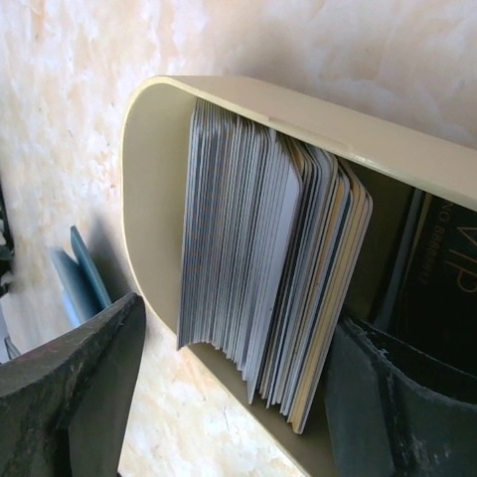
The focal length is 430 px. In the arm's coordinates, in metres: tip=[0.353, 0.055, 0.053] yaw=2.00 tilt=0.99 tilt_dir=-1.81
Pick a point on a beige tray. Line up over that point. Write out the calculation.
Beige tray: pixel (454, 169)
Spot straight below the gripper: (228, 300)
Gap right in the picture ≈ 0.067 m
Gap up in the picture ≈ 0.052 m
Picture right, in the arm's axes = (cos(yaw), sin(yaw)) = (cos(2.00), sin(2.00)) = (-0.416, 0.909)
Picture up, in the arm's axes = (-sin(yaw), cos(yaw)) = (-0.909, -0.416)
Move = gap right · picture right + gap up · picture up = 0.067 · (-0.416, 0.909) + 0.052 · (-0.909, -0.416) = (-0.075, 0.039) m
Target = tip + move = (0.353, 0.055) + (-0.075, 0.039) = (0.278, 0.094) m
Distance to move = √((-0.075)² + 0.039²) = 0.085 m
Lined up already (within 0.02 m)? 0.085 ≥ 0.02, so no
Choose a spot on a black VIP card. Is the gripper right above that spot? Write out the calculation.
Black VIP card: pixel (474, 278)
Spot straight below the gripper: (228, 300)
Gap right in the picture ≈ 0.068 m
Gap up in the picture ≈ 0.024 m
Picture right, in the arm's axes = (cos(yaw), sin(yaw)) = (cos(2.00), sin(2.00)) = (-0.416, 0.909)
Picture up, in the arm's axes = (-sin(yaw), cos(yaw)) = (-0.909, -0.416)
Move = gap right · picture right + gap up · picture up = 0.068 · (-0.416, 0.909) + 0.024 · (-0.909, -0.416) = (-0.050, 0.052) m
Target = tip + move = (0.353, 0.055) + (-0.050, 0.052) = (0.303, 0.107) m
Distance to move = √((-0.050)² + 0.052²) = 0.072 m
Lined up (within 0.02 m)? 0.072 ≥ 0.02, so no
